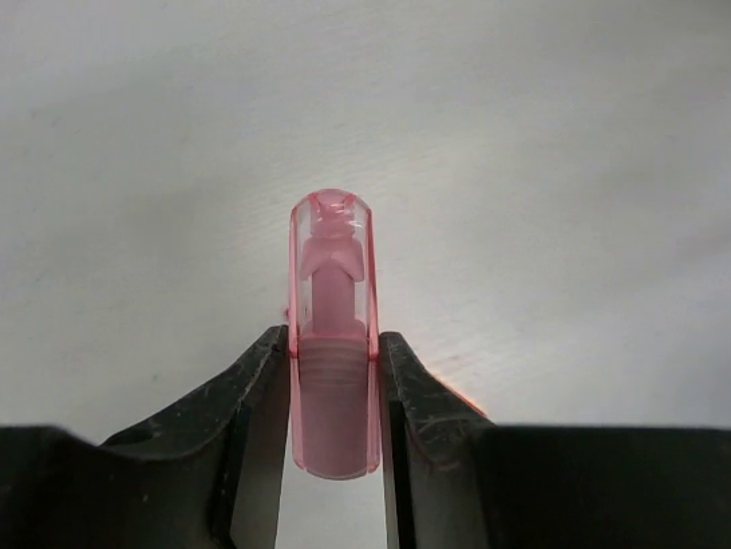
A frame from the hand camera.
Before the grasp: does the pink marker fit within a 4 cm grip aperture? Write 1 for yes and 0 for no. 1
Give me the depth of the pink marker. In cm, please. Number only. 13
